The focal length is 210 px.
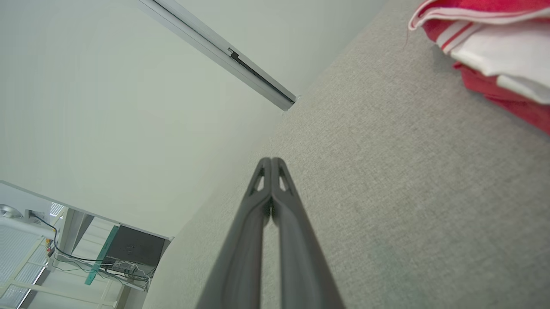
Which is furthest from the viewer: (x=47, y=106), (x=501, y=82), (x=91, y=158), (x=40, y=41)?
(x=91, y=158)

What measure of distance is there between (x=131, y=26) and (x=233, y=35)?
269mm

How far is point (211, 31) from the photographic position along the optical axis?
0.577 meters

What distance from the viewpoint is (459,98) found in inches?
5.98

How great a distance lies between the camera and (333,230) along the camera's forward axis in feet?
0.597

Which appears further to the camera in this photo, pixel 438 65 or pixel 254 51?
pixel 254 51

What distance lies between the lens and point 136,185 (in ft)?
2.810

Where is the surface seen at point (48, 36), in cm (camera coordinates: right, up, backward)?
(-61.6, 31.5, -53.9)

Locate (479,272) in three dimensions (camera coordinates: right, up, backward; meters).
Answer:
(0.106, -0.063, -0.103)

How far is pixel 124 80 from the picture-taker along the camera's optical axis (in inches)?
24.59

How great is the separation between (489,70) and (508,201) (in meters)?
0.072

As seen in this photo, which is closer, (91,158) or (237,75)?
(237,75)

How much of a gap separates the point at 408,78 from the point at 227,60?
0.536 m

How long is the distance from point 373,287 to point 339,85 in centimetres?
24.4

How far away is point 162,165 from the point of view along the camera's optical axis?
31.99 inches

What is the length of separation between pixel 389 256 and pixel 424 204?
0.042 m

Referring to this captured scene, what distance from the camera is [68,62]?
583 mm

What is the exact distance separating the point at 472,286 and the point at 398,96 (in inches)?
6.11

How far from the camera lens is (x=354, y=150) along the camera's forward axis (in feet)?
0.678

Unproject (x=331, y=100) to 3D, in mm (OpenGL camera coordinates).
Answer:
(77, 70, -288)

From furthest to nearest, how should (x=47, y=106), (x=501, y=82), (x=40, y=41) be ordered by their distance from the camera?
(x=47, y=106) → (x=40, y=41) → (x=501, y=82)

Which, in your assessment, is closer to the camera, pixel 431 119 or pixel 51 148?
pixel 431 119

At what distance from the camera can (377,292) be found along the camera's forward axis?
135mm
